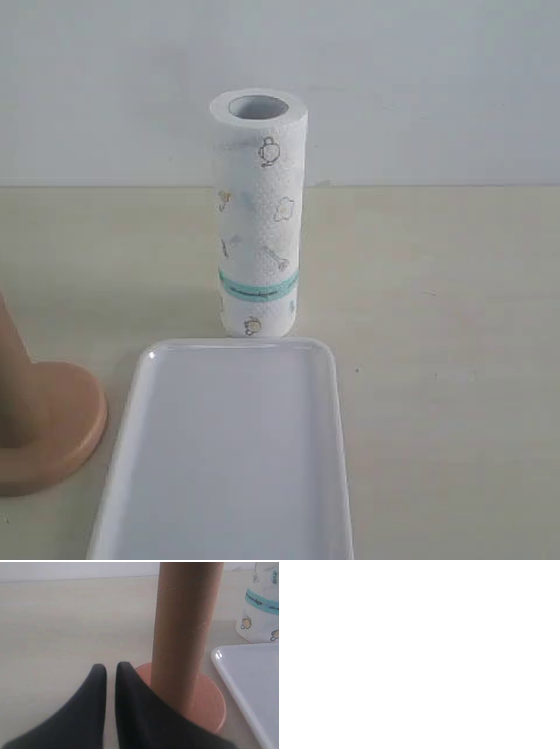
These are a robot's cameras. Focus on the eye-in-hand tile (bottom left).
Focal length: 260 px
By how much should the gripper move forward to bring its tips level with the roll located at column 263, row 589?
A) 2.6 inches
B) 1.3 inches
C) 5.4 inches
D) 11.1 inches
D)
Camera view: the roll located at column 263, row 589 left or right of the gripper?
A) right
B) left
A)
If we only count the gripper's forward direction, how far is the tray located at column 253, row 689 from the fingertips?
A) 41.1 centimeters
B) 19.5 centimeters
B)
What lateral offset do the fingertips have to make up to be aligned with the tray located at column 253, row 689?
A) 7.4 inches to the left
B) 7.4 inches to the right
B)
